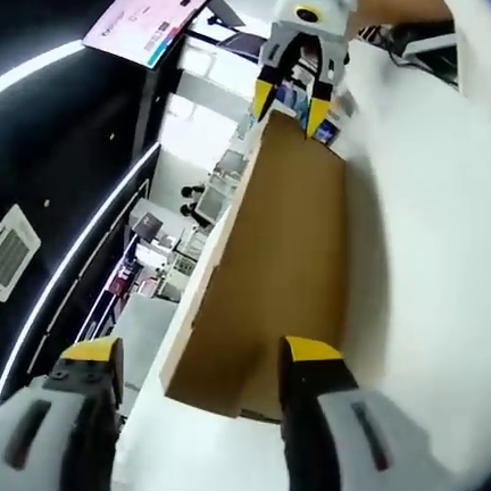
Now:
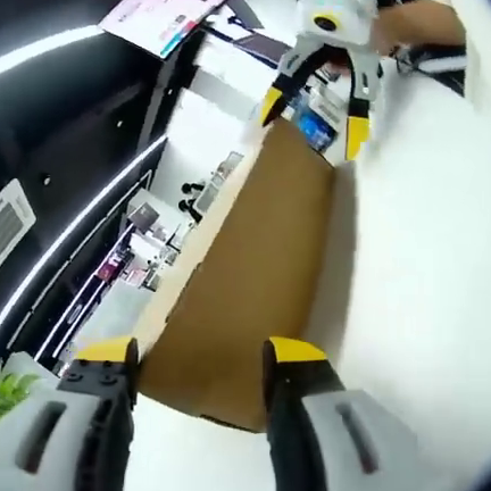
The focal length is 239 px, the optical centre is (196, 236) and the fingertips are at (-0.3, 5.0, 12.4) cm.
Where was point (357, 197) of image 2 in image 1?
[375, 188]
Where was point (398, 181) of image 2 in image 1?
[411, 171]
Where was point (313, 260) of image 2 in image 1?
[343, 256]
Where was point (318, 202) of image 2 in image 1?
[334, 196]
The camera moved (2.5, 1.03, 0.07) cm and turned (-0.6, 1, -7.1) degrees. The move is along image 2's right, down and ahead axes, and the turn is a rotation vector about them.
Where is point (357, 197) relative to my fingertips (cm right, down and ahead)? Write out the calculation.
Match in image 1: (375, 188)
Lens distortion: too large to triangulate
Estimated depth ~ 18.4 cm
Right of the camera ~ 15.0 cm
Down from the camera ~ -3.6 cm
From the fingertips = (right, down, depth) - fingertips = (15.0, -3.6, 18.4) - (-0.3, 5.0, 12.4) = (15.3, -8.6, 6.0) cm
Would the fingertips close on that exact spot? no
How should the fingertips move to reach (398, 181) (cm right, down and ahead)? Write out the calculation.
Match in image 1: (411, 171)
Lens distortion: too large to triangulate
Estimated depth ~ 13.4 cm
Right of the camera ~ 15.9 cm
Down from the camera ~ -4.3 cm
From the fingertips = (right, down, depth) - fingertips = (15.9, -4.3, 13.4) - (-0.3, 5.0, 12.4) = (16.2, -9.3, 1.0) cm
Would the fingertips close on that exact spot? no
